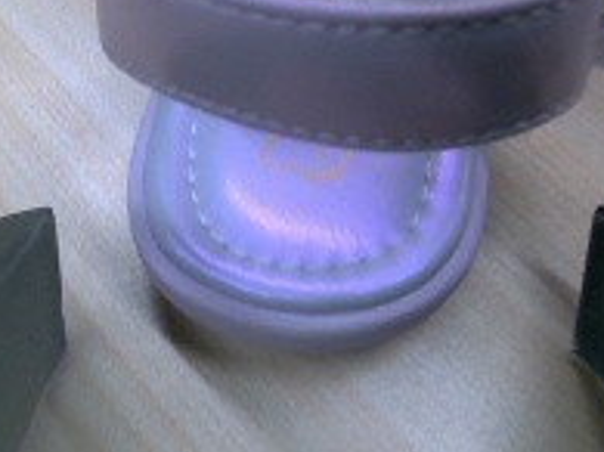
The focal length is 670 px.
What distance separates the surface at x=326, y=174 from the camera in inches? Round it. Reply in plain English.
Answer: 4 inches, roughly.
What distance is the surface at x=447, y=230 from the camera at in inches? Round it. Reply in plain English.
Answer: Looks like 4 inches.
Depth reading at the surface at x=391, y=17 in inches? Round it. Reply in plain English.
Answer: About 2 inches from the camera.
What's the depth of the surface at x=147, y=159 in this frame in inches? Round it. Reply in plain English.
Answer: Maybe 4 inches.
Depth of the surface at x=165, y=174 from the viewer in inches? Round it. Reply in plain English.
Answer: Close to 4 inches.
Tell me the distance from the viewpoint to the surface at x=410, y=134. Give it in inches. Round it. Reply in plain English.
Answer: It's 3 inches away.
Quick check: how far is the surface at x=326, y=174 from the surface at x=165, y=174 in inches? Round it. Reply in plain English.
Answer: About 1 inch apart.
